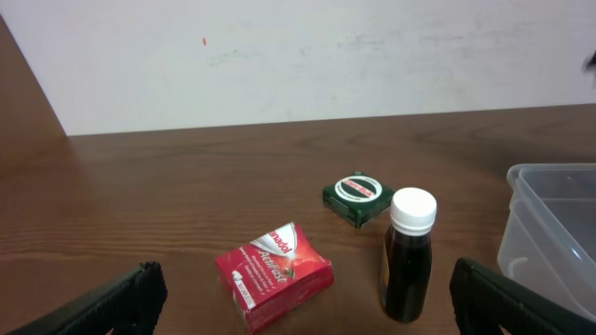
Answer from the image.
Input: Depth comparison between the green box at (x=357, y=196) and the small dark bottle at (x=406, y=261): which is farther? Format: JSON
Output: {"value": "green box"}
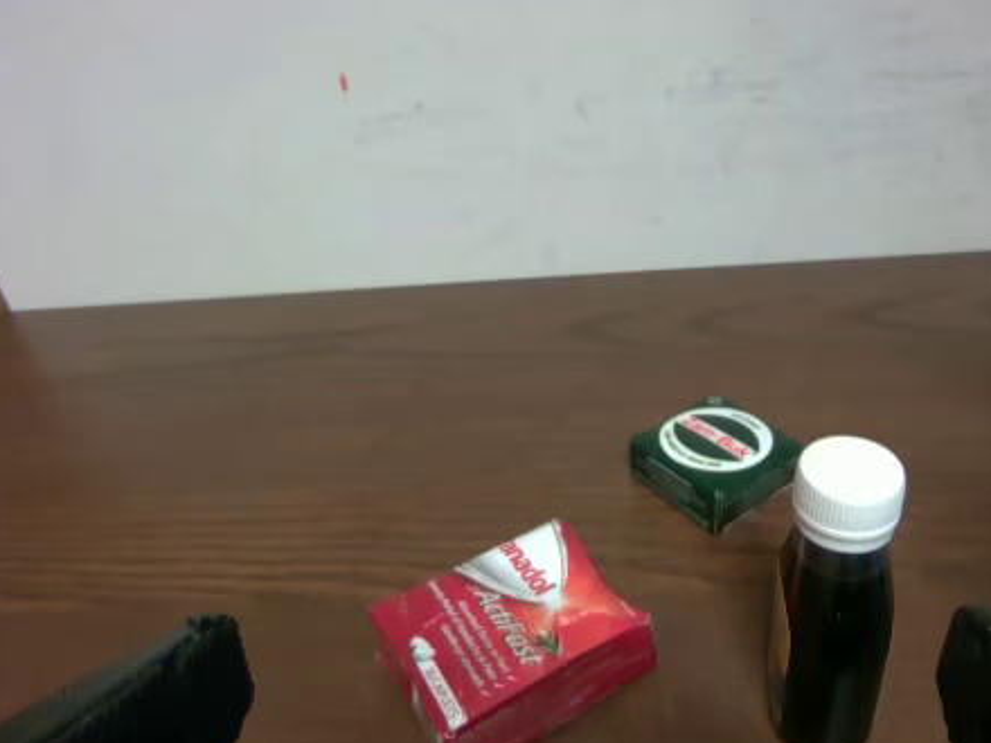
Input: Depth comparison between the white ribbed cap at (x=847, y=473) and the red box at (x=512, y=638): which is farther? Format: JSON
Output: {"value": "red box"}
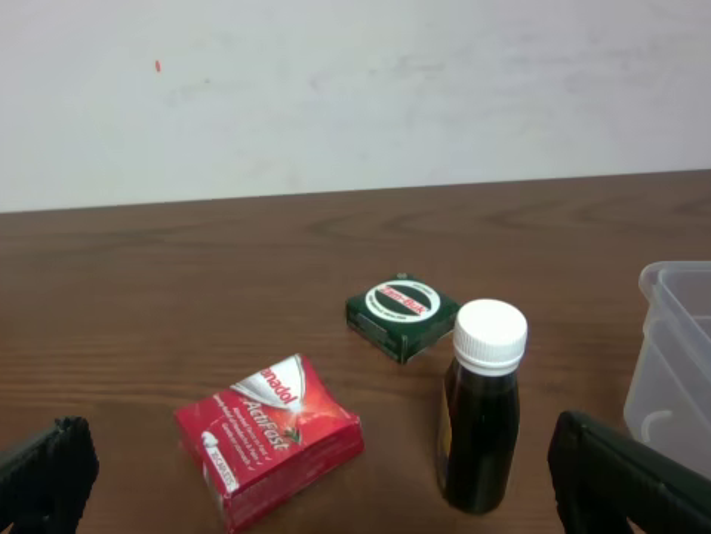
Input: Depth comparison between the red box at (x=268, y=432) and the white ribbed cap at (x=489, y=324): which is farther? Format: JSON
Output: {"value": "red box"}
